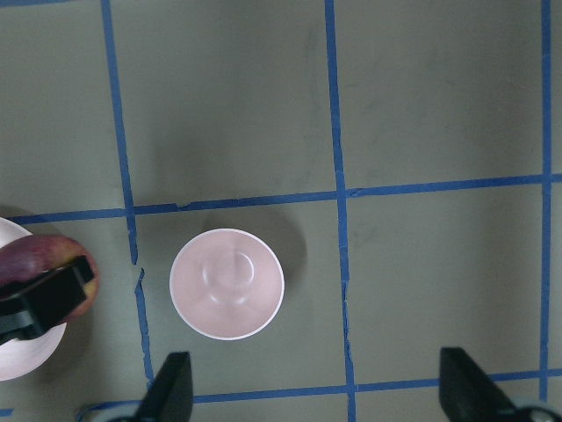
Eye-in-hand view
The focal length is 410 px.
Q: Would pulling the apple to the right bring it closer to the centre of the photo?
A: yes
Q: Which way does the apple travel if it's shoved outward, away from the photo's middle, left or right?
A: left
